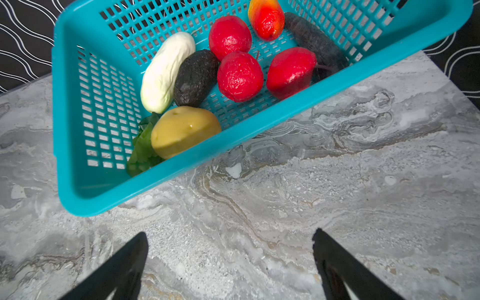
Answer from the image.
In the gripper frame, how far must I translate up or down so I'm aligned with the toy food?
About 4.3 in up.

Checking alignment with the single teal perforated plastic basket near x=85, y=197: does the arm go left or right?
left

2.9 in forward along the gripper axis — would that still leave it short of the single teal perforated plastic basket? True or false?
false

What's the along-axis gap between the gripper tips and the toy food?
Looks like 7.7 in.

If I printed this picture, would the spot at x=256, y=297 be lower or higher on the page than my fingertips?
In the picture, the spot at x=256, y=297 appears lower than the fingertips.

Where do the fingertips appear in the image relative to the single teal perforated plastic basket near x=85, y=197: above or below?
In the image, the fingertips are below the single teal perforated plastic basket near x=85, y=197.

